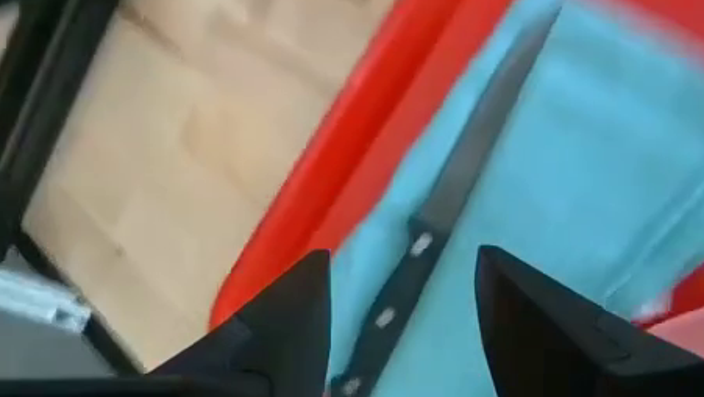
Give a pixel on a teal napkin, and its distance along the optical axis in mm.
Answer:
(626, 166), 202 mm

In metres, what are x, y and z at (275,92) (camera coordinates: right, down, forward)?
(-0.044, -0.061, 0.291)

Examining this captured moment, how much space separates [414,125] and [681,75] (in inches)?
4.39

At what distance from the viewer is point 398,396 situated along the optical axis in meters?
0.24

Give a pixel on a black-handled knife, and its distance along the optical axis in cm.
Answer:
[389,313], 24.5 cm

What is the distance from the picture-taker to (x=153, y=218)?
328 millimetres

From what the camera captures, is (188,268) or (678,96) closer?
(678,96)

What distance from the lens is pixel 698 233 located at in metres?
0.19

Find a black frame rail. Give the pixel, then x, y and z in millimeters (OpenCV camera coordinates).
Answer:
[33, 102], at (-231, -70, 363)

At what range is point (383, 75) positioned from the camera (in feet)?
0.81

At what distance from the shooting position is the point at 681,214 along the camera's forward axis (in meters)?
0.19

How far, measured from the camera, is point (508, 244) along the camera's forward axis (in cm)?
22.2

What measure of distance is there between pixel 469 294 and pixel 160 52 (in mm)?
249

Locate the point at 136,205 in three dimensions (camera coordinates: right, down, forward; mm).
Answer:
(-143, 5, 336)

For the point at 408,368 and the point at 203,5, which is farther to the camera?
the point at 203,5

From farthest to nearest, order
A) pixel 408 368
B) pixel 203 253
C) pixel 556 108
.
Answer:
pixel 203 253 → pixel 408 368 → pixel 556 108

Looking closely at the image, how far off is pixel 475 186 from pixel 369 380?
106mm

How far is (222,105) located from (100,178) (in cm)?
11.4

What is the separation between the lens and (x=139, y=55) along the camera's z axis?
33.8cm

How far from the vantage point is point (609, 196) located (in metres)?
0.20
